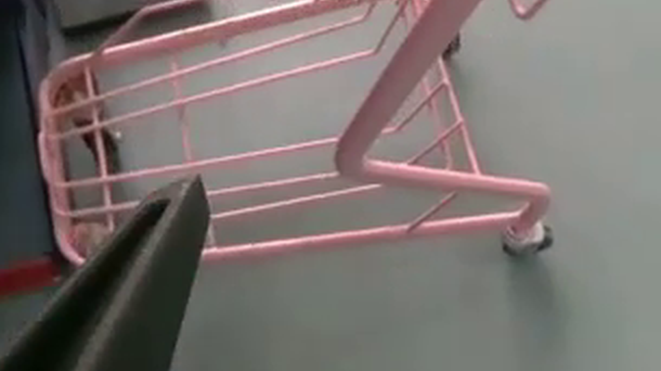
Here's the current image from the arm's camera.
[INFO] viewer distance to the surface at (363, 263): 104.3cm
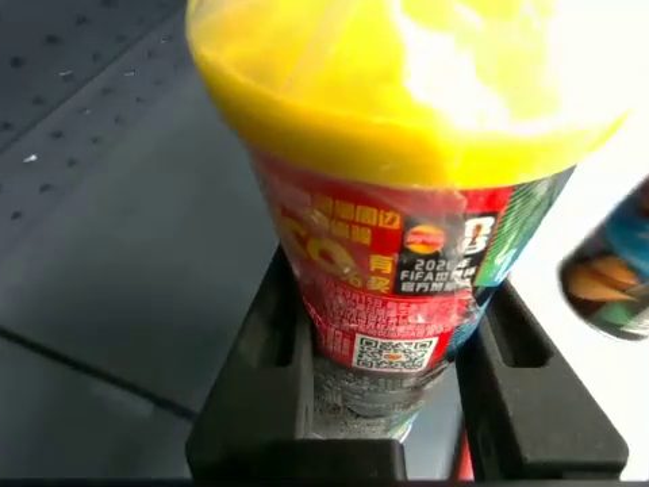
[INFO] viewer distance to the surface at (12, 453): 22.1cm
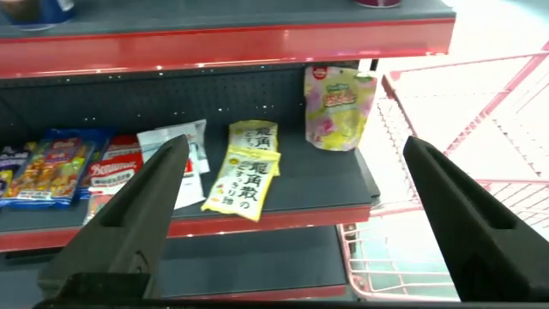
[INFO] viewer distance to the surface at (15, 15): 29.6cm
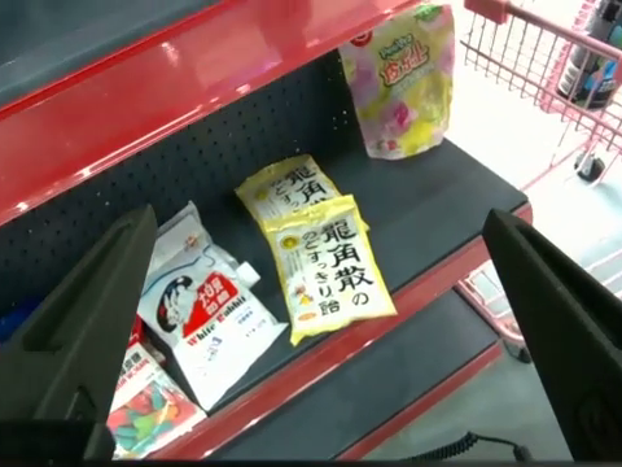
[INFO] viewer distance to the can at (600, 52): 45.0cm
